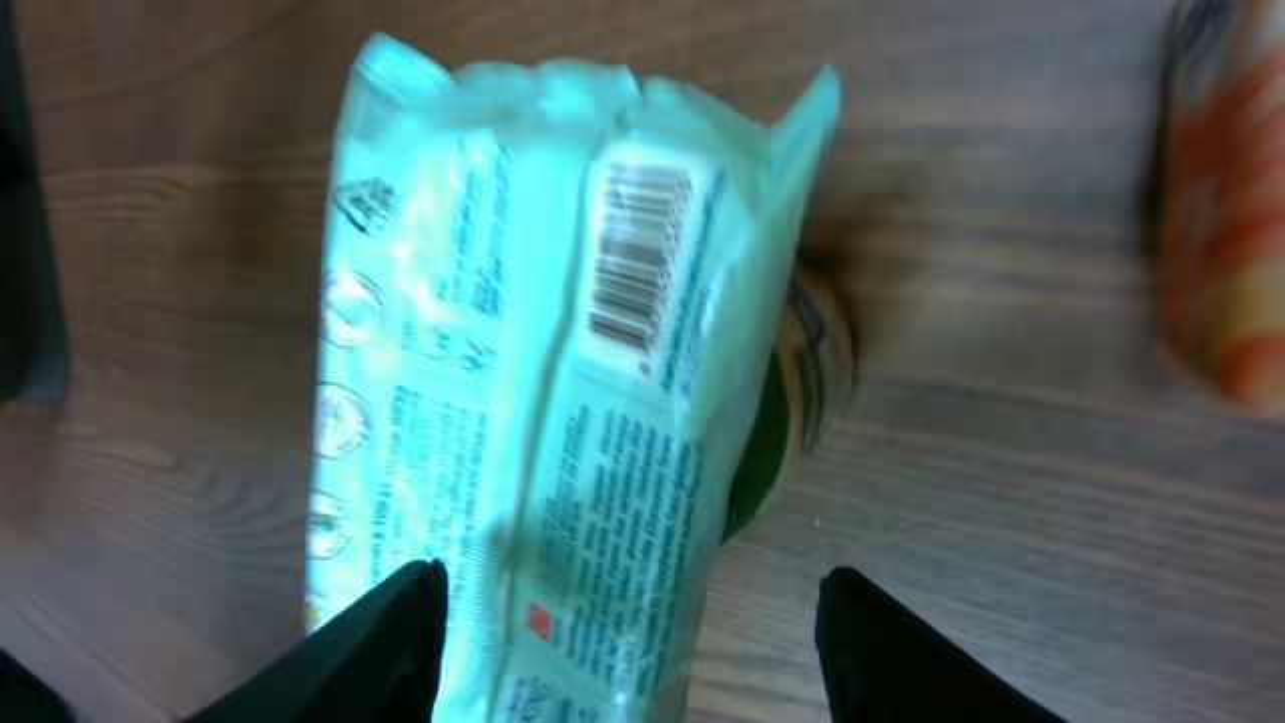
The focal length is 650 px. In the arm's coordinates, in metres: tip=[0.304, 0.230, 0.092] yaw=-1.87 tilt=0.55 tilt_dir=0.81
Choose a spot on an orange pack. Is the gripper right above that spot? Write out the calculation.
Orange pack: at (1225, 173)
Going straight down, the gripper lands at: (635, 598)
Gap right in the image ≈ 0.072 m
Gap up in the image ≈ 0.062 m
Image right, in the arm's axes = (cos(yaw), sin(yaw)) = (cos(-1.87), sin(-1.87)) = (-0.295, -0.956)
Image up, in the arm's axes = (-sin(yaw), cos(yaw)) = (0.956, -0.295)
Move = gap right · image right + gap up · image up = 0.072 · (-0.295, -0.956) + 0.062 · (0.956, -0.295) = (0.038, -0.087) m
Target = tip + move = (0.304, 0.230) + (0.038, -0.087) = (0.342, 0.143) m
Distance to move = √(0.038² + (-0.087)²) = 0.095 m
Lined up (within 0.02 m)? 0.095 ≥ 0.02, so no
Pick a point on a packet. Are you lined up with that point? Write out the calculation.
Packet: at (569, 203)
Going straight down, the gripper lands at: (635, 598)
Gap right in the image ≈ -0.012 m
Gap up in the image ≈ 0.056 m
Image right, in the arm's axes = (cos(yaw), sin(yaw)) = (cos(-1.87), sin(-1.87)) = (-0.295, -0.956)
Image up, in the arm's axes = (-sin(yaw), cos(yaw)) = (0.956, -0.295)
Move = gap right · image right + gap up · image up = -0.012 · (-0.295, -0.956) + 0.056 · (0.956, -0.295) = (0.057, -0.005) m
Target = tip + move = (0.304, 0.230) + (0.057, -0.005) = (0.361, 0.225) m
Distance to move = √(0.057² + (-0.005)²) = 0.057 m
Lined up (within 0.02 m)? 0.057 ≥ 0.02, so no
